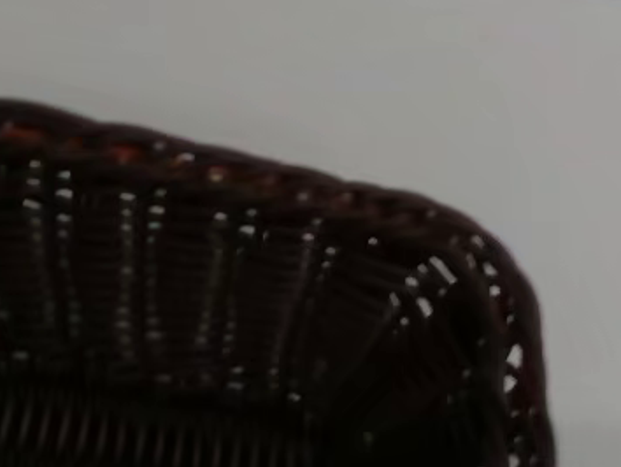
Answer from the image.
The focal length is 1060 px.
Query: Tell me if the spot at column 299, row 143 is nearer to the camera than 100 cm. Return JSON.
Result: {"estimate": true}
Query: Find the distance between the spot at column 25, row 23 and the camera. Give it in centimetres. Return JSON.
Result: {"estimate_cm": 43.1}
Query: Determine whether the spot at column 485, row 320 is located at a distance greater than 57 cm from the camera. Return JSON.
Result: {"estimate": false}
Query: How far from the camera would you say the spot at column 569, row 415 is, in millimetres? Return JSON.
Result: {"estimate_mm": 352}
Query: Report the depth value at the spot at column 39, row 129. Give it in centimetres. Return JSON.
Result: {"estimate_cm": 27.7}
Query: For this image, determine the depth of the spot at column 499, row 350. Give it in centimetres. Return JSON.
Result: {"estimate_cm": 25.6}
